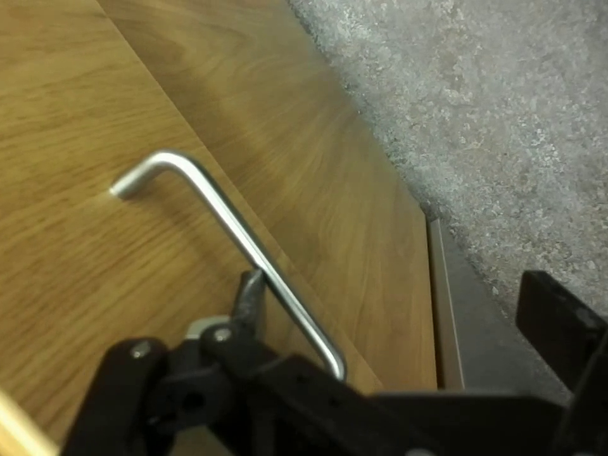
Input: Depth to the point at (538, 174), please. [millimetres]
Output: 815
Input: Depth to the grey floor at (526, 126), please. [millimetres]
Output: 793
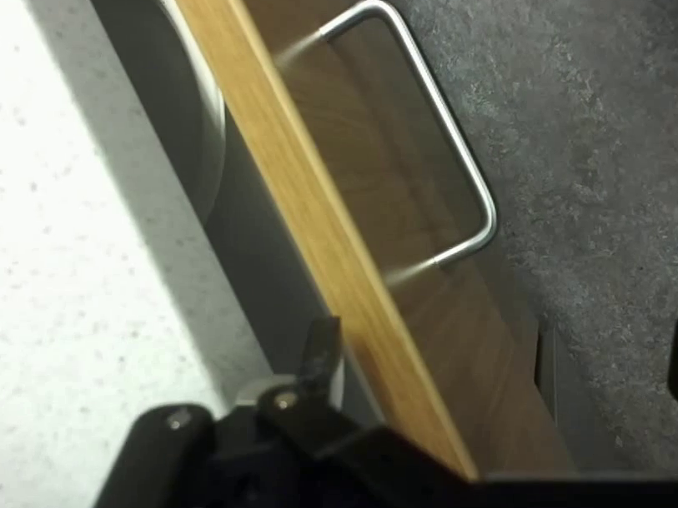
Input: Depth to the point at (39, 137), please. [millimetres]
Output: 158
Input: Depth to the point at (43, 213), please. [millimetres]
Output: 160
